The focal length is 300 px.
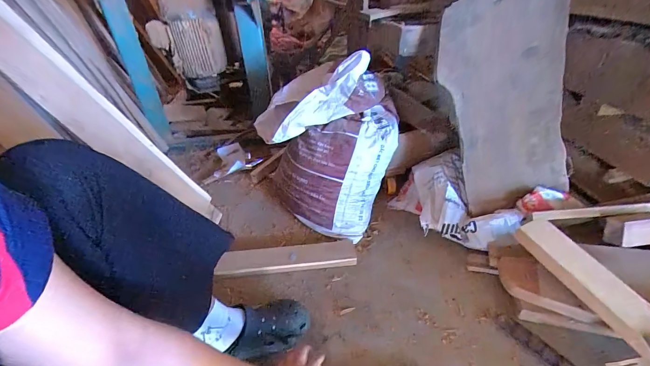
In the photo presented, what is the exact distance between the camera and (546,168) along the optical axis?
0.748 meters

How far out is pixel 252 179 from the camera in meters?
1.088

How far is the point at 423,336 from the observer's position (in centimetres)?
64.3

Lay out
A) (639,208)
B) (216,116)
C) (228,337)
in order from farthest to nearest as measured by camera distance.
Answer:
(216,116) > (639,208) > (228,337)

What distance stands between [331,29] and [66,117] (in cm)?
114.4

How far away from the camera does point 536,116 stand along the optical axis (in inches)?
28.66

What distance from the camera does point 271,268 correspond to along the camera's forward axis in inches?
31.07

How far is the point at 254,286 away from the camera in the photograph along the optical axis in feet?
2.486

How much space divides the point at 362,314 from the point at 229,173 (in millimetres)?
717

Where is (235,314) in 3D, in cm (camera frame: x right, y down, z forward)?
(-17.8, 26.0, 60.1)

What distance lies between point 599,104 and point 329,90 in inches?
28.44

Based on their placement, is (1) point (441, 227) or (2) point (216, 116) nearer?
(1) point (441, 227)

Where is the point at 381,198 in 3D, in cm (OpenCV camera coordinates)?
(18.5, 5.1, 99.3)

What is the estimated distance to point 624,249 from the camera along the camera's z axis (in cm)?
63.8

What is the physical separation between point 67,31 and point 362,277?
136.6 centimetres

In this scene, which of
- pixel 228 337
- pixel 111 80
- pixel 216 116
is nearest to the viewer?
pixel 228 337

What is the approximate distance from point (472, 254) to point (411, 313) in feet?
0.773

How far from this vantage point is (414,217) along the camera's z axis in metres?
0.919

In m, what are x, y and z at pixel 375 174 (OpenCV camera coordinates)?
(0.144, -0.025, 0.866)

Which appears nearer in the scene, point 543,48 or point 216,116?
point 543,48

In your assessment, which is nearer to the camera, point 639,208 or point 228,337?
point 228,337

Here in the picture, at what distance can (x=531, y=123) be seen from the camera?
0.737 meters

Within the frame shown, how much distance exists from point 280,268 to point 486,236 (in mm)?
535
